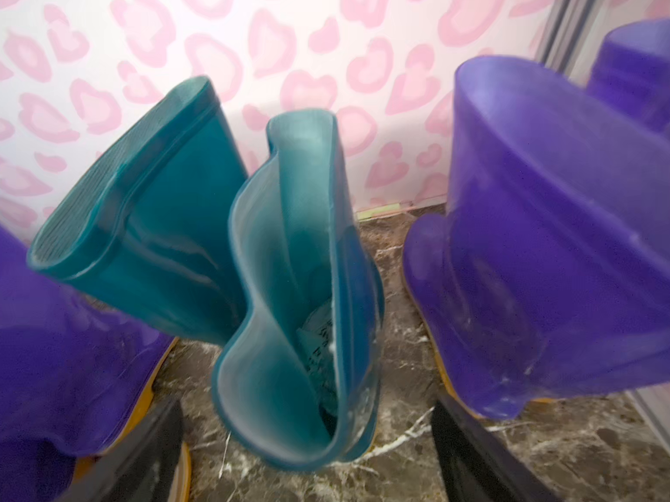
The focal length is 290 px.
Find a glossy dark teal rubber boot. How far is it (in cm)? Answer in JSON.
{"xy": [132, 238], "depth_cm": 17.0}
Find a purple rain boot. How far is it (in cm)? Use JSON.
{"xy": [14, 362], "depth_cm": 23.0}
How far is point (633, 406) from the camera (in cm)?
28.4
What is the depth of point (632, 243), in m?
0.095
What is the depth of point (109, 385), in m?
0.311
